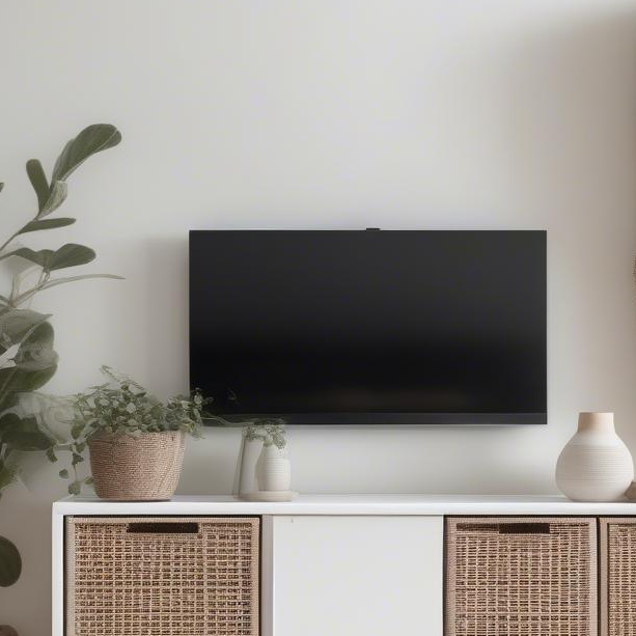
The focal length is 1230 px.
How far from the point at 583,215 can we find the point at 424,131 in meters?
0.52

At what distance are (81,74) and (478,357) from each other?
1400 millimetres

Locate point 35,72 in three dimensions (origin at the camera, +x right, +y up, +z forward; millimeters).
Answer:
(-809, 704, 3613)

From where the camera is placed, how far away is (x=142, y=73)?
360 cm

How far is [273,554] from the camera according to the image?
3.13 meters

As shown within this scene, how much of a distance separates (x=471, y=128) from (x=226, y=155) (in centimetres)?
71

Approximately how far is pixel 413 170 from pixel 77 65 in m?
1.01

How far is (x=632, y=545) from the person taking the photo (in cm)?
313

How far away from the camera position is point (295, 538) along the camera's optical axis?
313cm

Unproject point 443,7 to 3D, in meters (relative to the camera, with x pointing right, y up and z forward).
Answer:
(0.36, 0.89, 3.59)

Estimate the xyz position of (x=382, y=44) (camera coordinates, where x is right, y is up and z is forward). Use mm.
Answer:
(186, 788, 3587)

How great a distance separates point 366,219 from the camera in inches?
140

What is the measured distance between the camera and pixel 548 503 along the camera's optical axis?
3.15 metres

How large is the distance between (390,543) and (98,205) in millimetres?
1294

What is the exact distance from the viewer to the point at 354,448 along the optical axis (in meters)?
3.52

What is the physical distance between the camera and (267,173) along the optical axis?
358 cm

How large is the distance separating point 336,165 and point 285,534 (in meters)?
1.09

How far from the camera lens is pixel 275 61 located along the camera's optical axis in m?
3.60
